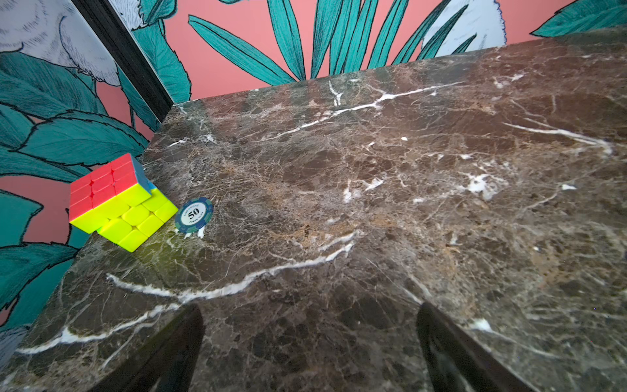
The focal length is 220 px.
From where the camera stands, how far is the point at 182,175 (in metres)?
0.274

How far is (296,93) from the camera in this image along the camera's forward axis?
1.148ft

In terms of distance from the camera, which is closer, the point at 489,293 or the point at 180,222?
the point at 489,293

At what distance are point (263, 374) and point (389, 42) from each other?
1.447 ft

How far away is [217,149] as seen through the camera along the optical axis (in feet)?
0.967

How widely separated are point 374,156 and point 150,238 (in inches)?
9.64

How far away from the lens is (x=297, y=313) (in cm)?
15.8

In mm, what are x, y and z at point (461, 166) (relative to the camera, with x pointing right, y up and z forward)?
(150, 22, 214)

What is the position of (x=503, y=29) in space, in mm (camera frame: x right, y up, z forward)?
(319, 245, 357)

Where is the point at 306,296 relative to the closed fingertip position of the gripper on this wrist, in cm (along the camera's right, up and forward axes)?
(-0.1, -2.4, 6.9)

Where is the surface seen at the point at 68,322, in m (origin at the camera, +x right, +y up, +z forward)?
(-0.198, -0.103, 0.181)

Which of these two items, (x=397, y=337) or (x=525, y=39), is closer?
(x=397, y=337)

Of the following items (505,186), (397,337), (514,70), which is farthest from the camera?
(514,70)

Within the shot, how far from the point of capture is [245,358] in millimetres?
146

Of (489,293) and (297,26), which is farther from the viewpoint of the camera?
(297,26)

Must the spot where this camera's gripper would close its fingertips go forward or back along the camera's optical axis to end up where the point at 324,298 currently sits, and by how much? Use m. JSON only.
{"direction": "forward", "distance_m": 0.066}

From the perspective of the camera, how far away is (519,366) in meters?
0.123

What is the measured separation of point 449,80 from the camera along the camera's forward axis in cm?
30.4

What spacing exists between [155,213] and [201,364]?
0.137 meters

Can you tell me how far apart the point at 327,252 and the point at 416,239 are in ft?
0.237

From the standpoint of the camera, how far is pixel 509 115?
24.4 centimetres

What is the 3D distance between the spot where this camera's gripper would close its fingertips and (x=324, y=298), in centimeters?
7.1

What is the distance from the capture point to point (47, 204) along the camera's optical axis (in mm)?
247

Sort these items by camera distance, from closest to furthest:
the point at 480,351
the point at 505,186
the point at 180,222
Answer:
the point at 480,351 → the point at 505,186 → the point at 180,222

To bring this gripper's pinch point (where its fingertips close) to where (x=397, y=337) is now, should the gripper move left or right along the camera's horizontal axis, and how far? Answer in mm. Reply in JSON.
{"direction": "right", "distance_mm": 57}

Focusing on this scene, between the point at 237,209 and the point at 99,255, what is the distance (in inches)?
5.57
